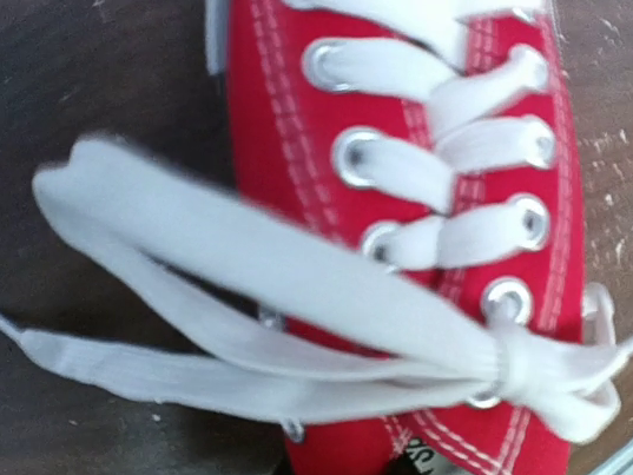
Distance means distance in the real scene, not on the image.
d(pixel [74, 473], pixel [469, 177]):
14.2 centimeters
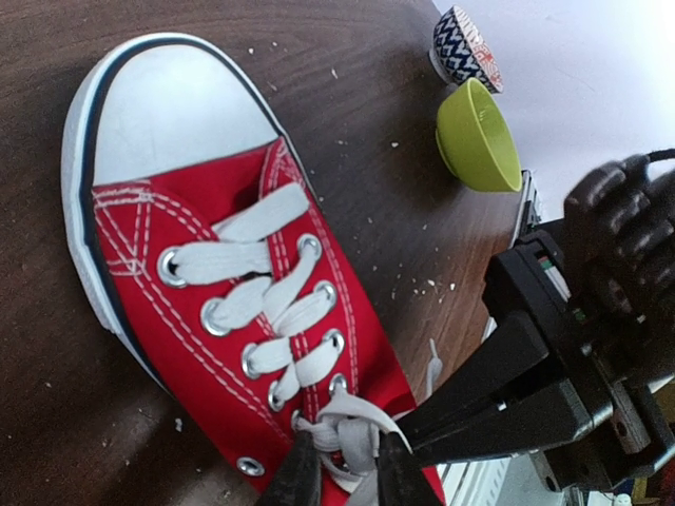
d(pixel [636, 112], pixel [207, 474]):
73.0 centimeters
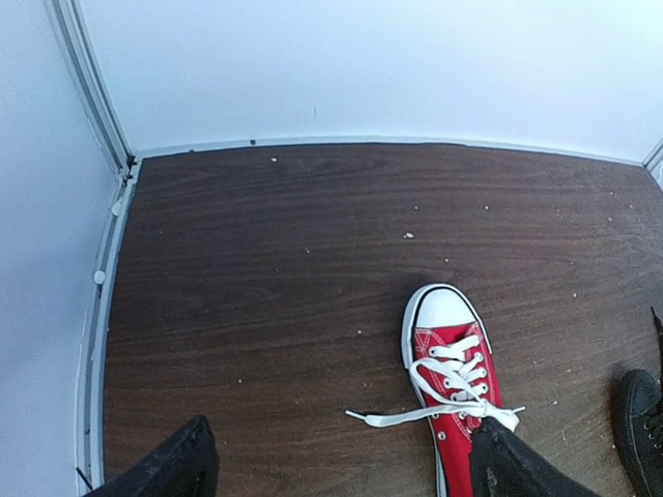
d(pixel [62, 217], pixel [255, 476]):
35.2 centimeters
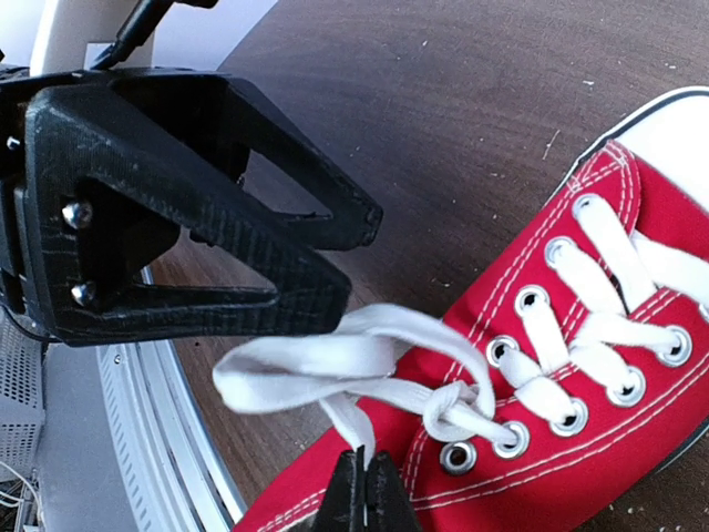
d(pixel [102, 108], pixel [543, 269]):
11.4 centimeters
